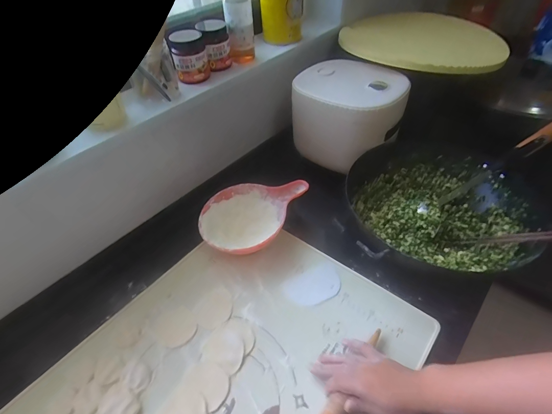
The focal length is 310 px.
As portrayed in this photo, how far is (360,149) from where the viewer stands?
699 millimetres

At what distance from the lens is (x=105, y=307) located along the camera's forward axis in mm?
656

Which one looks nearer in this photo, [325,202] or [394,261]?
[394,261]

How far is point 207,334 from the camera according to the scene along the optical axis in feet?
1.671

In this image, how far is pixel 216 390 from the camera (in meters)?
0.451

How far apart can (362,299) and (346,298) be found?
0.026 metres

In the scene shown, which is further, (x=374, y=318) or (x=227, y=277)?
(x=227, y=277)

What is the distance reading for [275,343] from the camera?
49.8 cm

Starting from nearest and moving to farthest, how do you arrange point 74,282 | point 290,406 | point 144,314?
point 290,406 → point 144,314 → point 74,282

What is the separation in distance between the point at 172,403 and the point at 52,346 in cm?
31.9

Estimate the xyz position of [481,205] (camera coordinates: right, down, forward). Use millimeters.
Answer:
(425, -3, 642)

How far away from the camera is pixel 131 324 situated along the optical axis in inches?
21.00

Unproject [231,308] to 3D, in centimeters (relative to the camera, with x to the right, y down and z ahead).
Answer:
(-7.8, 17.7, 54.1)

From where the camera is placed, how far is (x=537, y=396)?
12.39 inches

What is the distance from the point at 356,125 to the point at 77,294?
0.664m

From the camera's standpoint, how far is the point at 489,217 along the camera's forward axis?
60.9 centimetres

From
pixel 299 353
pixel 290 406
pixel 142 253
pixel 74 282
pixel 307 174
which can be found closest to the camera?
pixel 290 406

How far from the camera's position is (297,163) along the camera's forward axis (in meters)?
0.871

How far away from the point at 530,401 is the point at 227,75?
739mm

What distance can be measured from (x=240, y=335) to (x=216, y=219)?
0.236 m

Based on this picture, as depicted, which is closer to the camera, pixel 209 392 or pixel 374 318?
pixel 209 392

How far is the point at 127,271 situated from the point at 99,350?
214mm

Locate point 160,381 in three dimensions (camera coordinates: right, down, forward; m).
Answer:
(-0.171, 0.260, 0.462)
